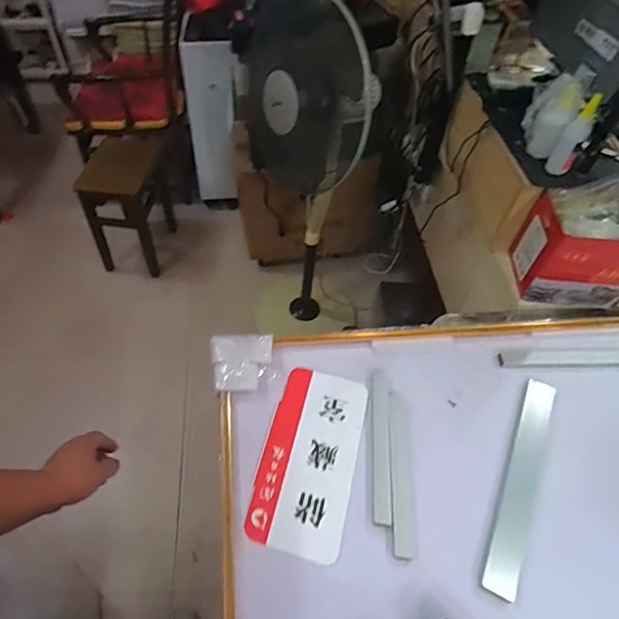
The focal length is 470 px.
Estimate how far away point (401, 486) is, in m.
0.720
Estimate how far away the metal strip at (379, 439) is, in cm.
75.2
